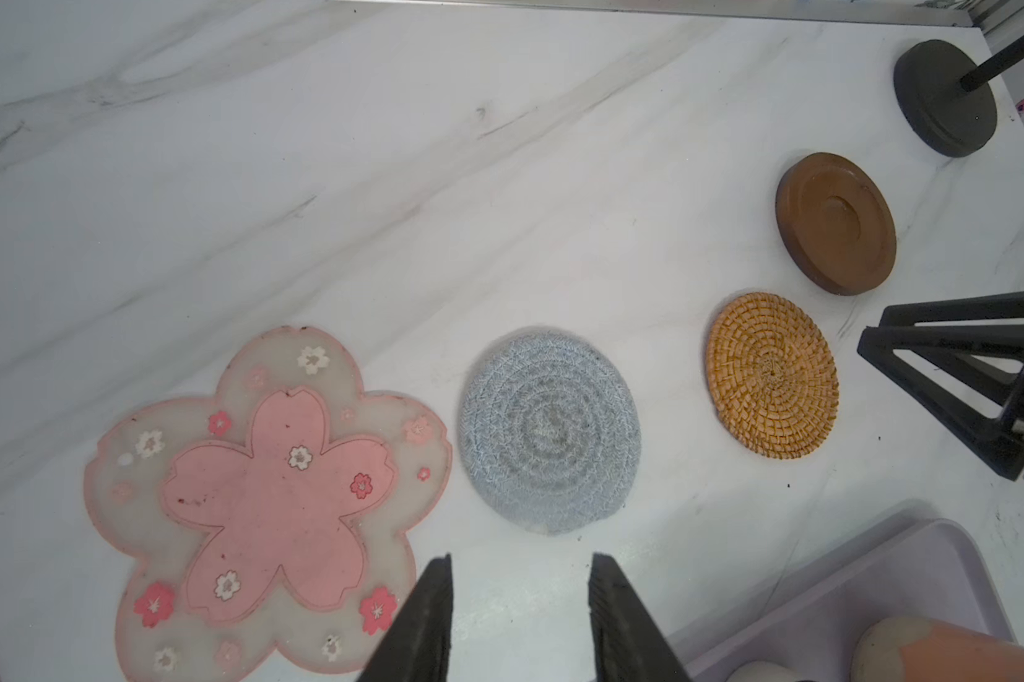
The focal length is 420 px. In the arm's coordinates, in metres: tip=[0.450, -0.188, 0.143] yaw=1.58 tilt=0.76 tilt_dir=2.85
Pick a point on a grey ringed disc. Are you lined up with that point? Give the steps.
Grey ringed disc: pixel (548, 434)
Where the gripper would land if it went straight down: (456, 513)
Offset right in the picture ≈ 0.049 m
Offset up in the picture ≈ 0.038 m
Picture right, in the arm's axes = (cos(yaw), sin(yaw)) = (cos(1.58), sin(1.58)) = (-0.009, 1.000)
Picture up, in the arm's axes = (-sin(yaw), cos(yaw)) = (-1.000, -0.009)
Move = offset right × picture right + offset up × picture up = 0.049 × (-0.009, 1.000) + 0.038 × (-1.000, -0.009) = (-0.038, 0.049) m
Goal = tip + move = (0.450, -0.188) + (-0.038, 0.049) = (0.412, -0.139) m
Distance to move = √((-0.038)² + 0.049²) = 0.062 m
Lined up (within 0.02 m)? 0.062 ≥ 0.02, so no
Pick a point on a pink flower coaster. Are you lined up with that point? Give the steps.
Pink flower coaster: pixel (270, 506)
Where the gripper would land if it went straight down: (456, 513)
Offset right in the picture ≈ -0.087 m
Offset up in the picture ≈ 0.006 m
Picture right, in the arm's axes = (cos(yaw), sin(yaw)) = (cos(1.58), sin(1.58)) = (-0.009, 1.000)
Picture up, in the arm's axes = (-sin(yaw), cos(yaw)) = (-1.000, -0.009)
Move = offset right × picture right + offset up × picture up = -0.087 × (-0.009, 1.000) + 0.006 × (-1.000, -0.009) = (-0.005, -0.087) m
Goal = tip + move = (0.450, -0.188) + (-0.005, -0.087) = (0.445, -0.275) m
Distance to move = √((-0.005)² + (-0.087)²) = 0.087 m
Lined up (within 0.02 m)? 0.087 ≥ 0.02, so no
